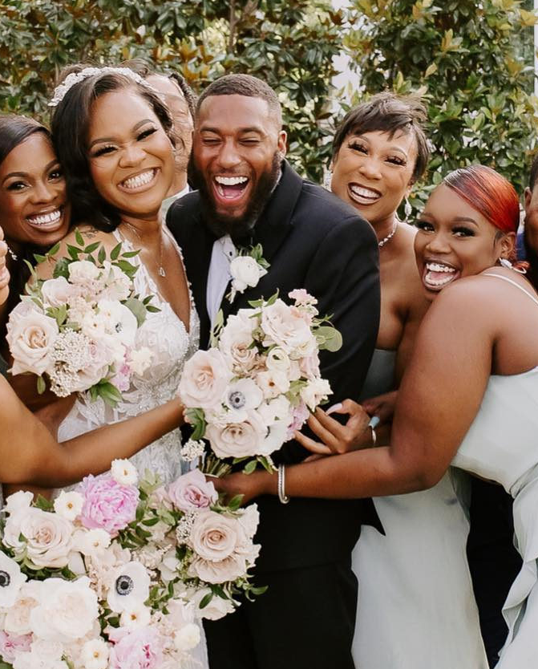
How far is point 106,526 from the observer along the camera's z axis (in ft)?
10.8

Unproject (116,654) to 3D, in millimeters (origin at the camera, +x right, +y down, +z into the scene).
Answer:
(-367, 770, 3225)

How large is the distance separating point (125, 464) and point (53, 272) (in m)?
0.56

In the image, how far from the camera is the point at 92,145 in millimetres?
3820

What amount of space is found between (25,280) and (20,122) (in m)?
0.47

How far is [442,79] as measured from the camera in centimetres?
782

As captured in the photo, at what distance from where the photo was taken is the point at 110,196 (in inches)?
151

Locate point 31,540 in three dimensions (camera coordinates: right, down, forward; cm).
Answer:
(-57, 49, 321)

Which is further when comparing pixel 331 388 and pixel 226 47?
pixel 226 47

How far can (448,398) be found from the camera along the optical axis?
3.55 m

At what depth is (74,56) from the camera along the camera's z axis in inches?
307

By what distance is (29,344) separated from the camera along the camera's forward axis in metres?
3.33

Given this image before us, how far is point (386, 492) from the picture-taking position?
370cm

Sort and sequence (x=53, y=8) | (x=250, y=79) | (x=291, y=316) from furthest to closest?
(x=53, y=8)
(x=250, y=79)
(x=291, y=316)

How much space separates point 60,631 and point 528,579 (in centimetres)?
123

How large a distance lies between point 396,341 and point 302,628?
900 mm

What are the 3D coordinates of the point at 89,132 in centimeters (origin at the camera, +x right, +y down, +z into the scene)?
(-50, -56, 382)

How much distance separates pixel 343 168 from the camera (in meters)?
4.39

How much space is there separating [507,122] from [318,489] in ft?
14.2

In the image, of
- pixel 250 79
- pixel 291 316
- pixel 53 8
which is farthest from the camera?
pixel 53 8

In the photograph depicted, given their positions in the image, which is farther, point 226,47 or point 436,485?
point 226,47

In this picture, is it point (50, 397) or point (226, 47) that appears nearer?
point (50, 397)

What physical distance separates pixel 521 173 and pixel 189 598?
4.73m
